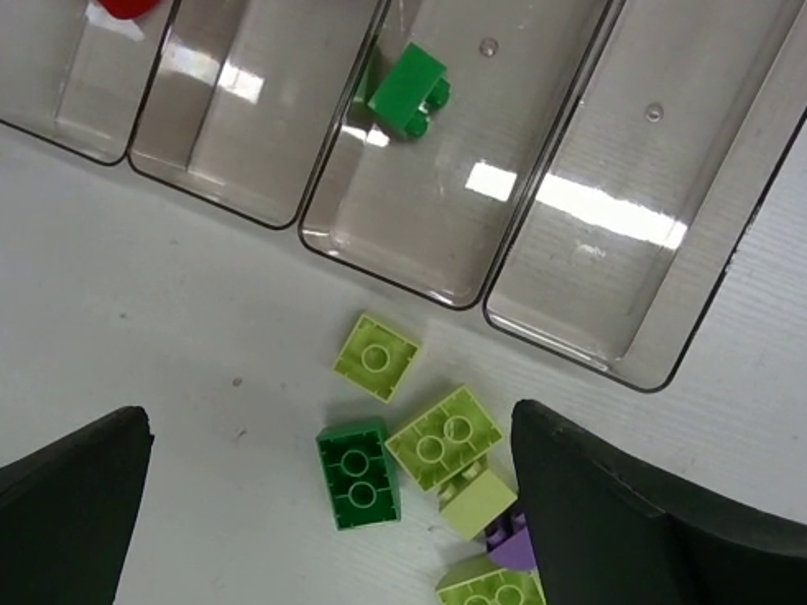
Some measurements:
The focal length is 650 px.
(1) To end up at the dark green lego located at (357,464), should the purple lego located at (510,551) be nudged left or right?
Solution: left
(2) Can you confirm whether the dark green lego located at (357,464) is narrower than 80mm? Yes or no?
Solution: Yes.
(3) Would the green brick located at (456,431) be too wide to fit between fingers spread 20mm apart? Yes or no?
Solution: Yes.
